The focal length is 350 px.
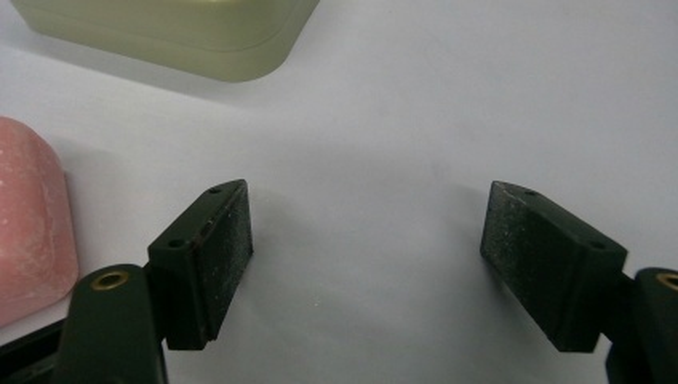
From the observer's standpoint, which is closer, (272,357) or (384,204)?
(272,357)

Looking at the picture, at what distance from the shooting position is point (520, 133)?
0.410 ft

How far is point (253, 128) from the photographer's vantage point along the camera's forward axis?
0.125m

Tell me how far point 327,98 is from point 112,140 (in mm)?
78

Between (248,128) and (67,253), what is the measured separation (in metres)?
0.065

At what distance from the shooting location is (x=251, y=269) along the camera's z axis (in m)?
0.101

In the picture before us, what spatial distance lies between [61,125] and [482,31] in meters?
0.172

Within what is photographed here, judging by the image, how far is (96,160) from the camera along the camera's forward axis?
0.387 feet

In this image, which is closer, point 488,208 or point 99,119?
point 488,208

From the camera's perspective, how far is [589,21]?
0.509 ft

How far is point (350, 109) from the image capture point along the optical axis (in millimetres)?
129

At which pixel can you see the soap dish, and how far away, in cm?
[184, 31], 12.0 cm

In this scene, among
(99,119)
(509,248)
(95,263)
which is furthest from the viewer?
(99,119)

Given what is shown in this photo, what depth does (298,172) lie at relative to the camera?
0.116 meters

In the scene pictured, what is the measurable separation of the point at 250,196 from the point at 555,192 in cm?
10.0

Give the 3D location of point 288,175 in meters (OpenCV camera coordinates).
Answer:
(-0.017, -0.005, 0.116)

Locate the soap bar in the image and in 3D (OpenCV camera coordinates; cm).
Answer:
[27, 216], at (-7.6, 0.6, 8.4)

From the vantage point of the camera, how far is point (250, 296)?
0.097 m

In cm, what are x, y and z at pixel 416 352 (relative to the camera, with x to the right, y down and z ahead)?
(2.1, 4.2, 9.1)
